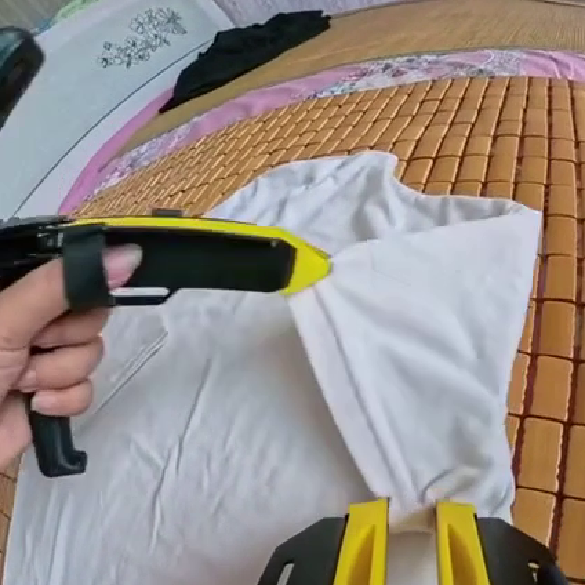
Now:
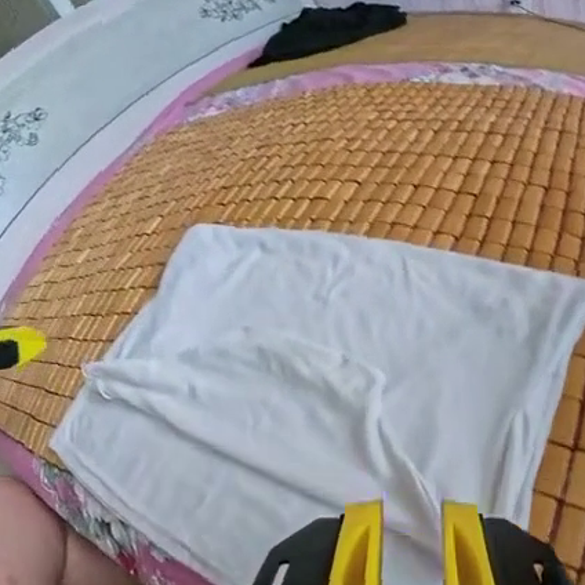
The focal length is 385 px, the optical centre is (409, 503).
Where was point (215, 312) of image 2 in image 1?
[75, 552]
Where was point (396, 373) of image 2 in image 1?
out of view
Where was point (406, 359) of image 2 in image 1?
out of view
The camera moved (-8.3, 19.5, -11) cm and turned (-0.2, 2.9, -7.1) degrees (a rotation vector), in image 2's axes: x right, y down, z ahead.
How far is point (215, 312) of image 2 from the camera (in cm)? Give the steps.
Match in image 1: (75, 552)
Lens distortion: too large to triangulate
Depth by eye ~ 33.3 cm
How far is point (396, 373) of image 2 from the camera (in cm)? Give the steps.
Match in image 1: out of view, so can't triangulate
Depth by eye ~ 28.4 cm
